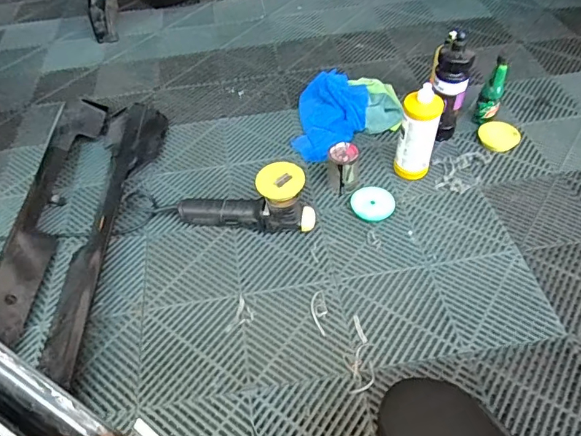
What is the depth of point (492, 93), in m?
1.165
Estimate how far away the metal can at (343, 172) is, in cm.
110.7
